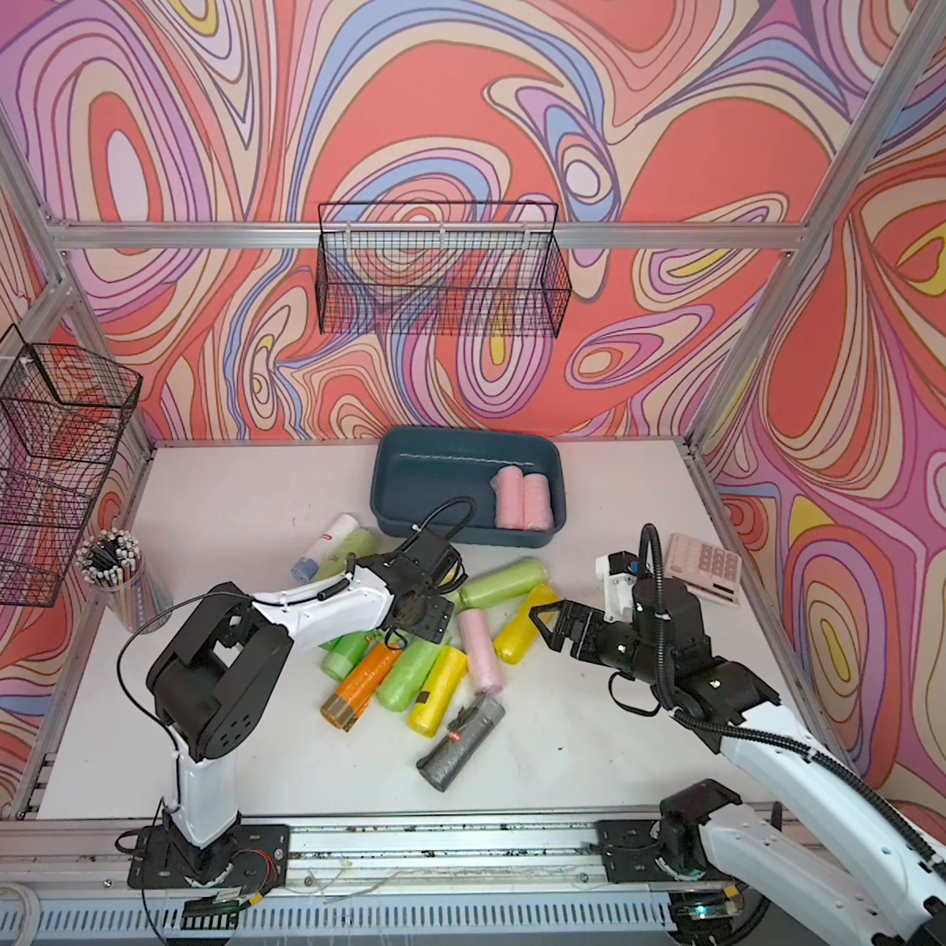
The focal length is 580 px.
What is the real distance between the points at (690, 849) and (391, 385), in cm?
87.4
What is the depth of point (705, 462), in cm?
125.3
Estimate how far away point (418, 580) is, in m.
0.730
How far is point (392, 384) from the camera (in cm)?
115.6
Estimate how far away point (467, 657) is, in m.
0.888
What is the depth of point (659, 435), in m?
1.263
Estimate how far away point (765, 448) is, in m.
1.044
